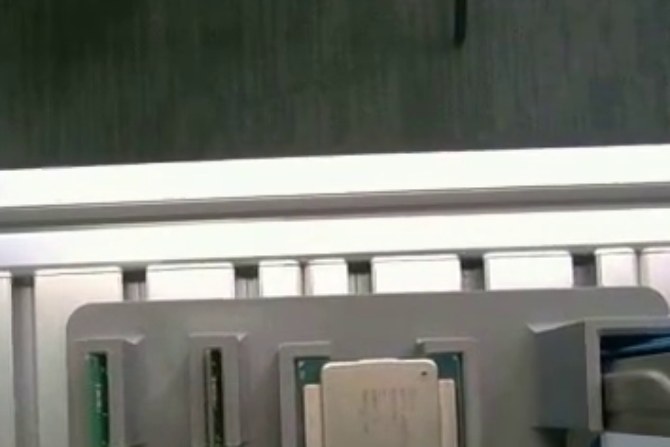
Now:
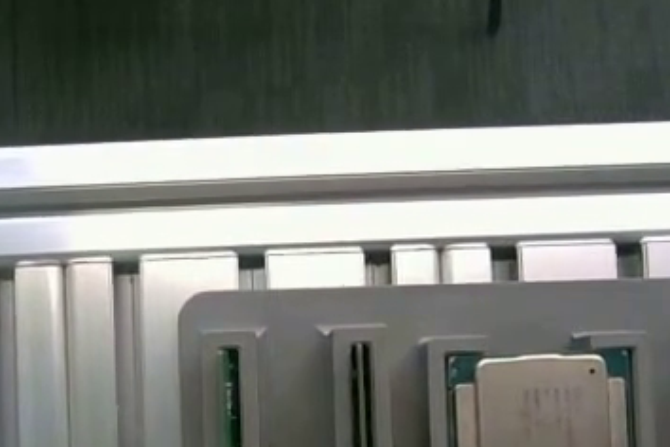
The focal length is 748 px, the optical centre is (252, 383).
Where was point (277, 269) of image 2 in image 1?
[156, 283]
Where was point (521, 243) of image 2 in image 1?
[375, 259]
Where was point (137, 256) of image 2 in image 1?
[33, 271]
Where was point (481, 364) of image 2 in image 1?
[325, 367]
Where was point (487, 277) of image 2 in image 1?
[344, 289]
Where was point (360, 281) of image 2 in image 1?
[230, 293]
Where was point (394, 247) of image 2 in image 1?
[262, 263]
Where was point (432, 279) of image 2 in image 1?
[294, 291]
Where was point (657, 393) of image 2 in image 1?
[492, 393]
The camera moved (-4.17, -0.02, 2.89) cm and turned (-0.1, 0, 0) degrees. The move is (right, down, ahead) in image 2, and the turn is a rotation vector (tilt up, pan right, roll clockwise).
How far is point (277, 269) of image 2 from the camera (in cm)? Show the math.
Same point in image 1: (156, 283)
Lens distortion: small
Without the rotation = (156, 283) rotated by (0.1, 0, 0) degrees = (156, 282)
Disparity in x = 156 - 277 = -121 px
Pixels from centre = 156 - 252 = -96 px
Depth = (focal length × move right - pixels from centre × move ahead) / disparity = (748 × (-4.17) - (-96) × 2.89) / (-121) = (-3119.16 - (-277.44)) / (-121) = -2841.72 / (-121) = 23.5 cm
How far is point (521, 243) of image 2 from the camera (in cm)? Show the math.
Same point in image 1: (375, 259)
Lens distortion: small
Without the rotation = (375, 259) rotated by (0.1, 0, 0) degrees = (375, 258)
Disparity in x = 375 - 521 = -146 px
Pixels from centre = 375 - 252 = 123 px
Depth = (focal length × move right - pixels from centre × move ahead) / disparity = (748 × (-4.17) - 123 × 2.89) / (-146) = (-3119.16 - 355.47) / (-146) = -3474.63 / (-146) = 23.8 cm
